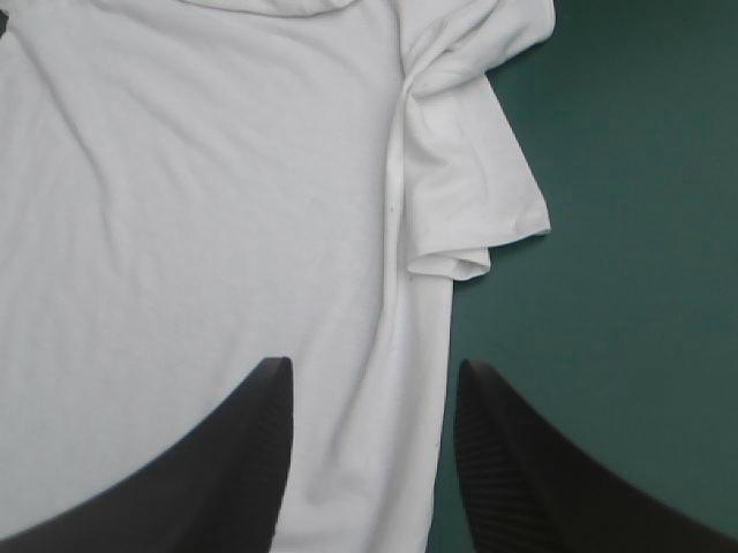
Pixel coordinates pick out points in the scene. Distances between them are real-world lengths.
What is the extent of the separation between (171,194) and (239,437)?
0.375 m

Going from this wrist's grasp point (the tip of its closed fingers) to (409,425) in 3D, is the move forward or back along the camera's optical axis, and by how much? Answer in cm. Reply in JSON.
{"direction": "forward", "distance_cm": 23.7}

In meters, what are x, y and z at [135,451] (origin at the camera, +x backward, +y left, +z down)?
(-0.373, 0.150, 0.131)

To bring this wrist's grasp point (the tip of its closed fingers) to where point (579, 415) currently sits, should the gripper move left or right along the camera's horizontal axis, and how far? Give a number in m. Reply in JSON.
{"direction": "right", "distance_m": 0.133}

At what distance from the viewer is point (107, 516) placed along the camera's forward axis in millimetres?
65

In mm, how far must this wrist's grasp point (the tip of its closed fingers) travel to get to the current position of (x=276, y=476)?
27

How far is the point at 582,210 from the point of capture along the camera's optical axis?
16.16 inches

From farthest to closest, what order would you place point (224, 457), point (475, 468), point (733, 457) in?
point (733, 457)
point (475, 468)
point (224, 457)

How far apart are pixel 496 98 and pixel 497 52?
3.4 cm

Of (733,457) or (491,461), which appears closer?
(491,461)

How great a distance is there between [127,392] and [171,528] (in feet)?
1.174

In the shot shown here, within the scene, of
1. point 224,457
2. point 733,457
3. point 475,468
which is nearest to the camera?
point 224,457

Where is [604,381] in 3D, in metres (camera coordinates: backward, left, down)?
(-0.370, -0.153, 0.085)

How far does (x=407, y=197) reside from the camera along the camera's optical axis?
1.381 feet

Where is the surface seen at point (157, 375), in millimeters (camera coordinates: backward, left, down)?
(-388, 142, 85)

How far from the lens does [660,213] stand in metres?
0.406

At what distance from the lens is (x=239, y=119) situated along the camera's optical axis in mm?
443

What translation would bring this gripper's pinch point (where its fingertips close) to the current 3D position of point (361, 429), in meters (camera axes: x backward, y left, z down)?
(-0.238, 0.005, 0.081)

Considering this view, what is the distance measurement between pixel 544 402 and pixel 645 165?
19.0 cm

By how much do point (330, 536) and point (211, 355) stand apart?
13.8 centimetres

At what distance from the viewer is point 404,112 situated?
42.5cm

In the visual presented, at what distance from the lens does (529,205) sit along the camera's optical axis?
0.414 m

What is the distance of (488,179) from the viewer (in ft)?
1.390

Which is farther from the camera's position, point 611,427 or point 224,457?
point 611,427

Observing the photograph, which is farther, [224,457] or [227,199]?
[227,199]

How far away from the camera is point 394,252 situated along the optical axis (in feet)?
1.336

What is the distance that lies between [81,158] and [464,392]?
424mm
